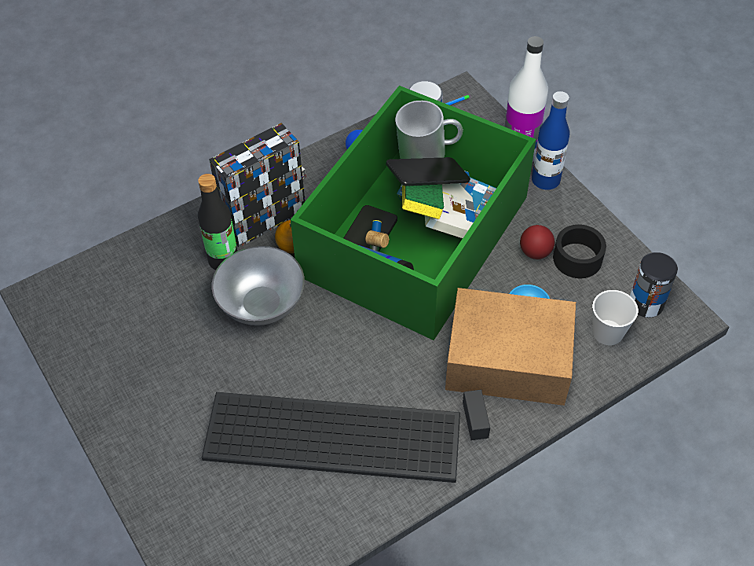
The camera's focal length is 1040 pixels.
[INFO] the bottle located at (528, 94) depth (from camera): 2.02 m
[INFO] the cylinder located at (377, 239) depth value: 1.98 m
[INFO] line length the box located at (260, 182) to the bottle located at (528, 94): 0.55 m
[INFO] nearer item, the box located at (260, 182) vs the spot at pixel (736, 506): the box located at (260, 182)
[INFO] depth order the spot at pixel (507, 477) vs the spot at pixel (532, 322) - farther: the spot at pixel (507, 477)
[INFO] the spot at pixel (477, 155) distance from lens: 2.09 m
[INFO] Distance (the cylinder located at (377, 239), the spot at pixel (507, 477)): 1.04 m
